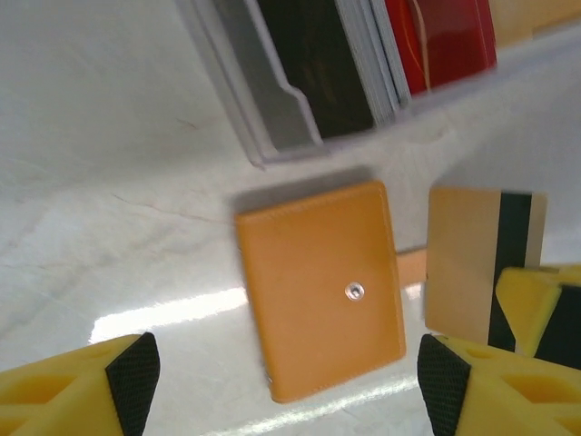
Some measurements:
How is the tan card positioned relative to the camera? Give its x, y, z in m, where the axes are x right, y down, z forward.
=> [0.100, 0.023, 0.184]
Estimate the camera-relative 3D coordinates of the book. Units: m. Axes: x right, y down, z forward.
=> [0.024, -0.051, 0.110]
